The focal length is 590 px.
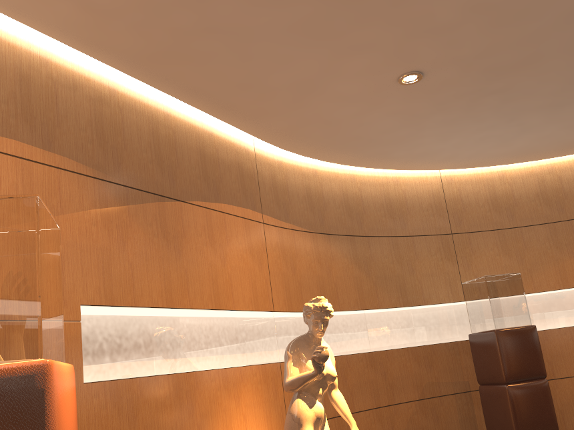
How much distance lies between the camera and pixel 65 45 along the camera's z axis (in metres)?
3.46

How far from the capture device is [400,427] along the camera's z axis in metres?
5.58

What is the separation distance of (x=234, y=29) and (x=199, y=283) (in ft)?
5.52

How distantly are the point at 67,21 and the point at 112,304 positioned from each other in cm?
155

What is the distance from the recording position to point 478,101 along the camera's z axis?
485 centimetres

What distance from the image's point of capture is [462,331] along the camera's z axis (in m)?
6.19

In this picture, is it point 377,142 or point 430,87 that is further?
point 377,142

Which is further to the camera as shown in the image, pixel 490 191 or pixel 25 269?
pixel 490 191

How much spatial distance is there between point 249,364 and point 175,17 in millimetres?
2451

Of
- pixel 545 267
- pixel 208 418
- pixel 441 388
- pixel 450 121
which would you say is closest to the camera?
pixel 208 418

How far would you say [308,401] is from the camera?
377 centimetres

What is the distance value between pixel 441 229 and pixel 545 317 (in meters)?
1.46

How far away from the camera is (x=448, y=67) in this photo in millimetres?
4214

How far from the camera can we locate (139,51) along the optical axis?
11.6 feet

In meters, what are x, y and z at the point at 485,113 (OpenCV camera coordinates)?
(1.72, -0.88, 5.13)

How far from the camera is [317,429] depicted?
378cm

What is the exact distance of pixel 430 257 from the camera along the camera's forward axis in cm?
633

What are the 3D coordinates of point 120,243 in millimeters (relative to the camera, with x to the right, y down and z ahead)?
(-981, 169, 3492)

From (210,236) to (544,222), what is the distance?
414cm

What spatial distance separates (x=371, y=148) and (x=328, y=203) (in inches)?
26.9

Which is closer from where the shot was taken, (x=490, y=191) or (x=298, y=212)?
(x=298, y=212)

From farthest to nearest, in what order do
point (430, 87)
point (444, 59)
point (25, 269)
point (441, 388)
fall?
1. point (441, 388)
2. point (430, 87)
3. point (444, 59)
4. point (25, 269)

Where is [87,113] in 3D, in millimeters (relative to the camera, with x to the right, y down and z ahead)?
(-1177, -599, 3520)
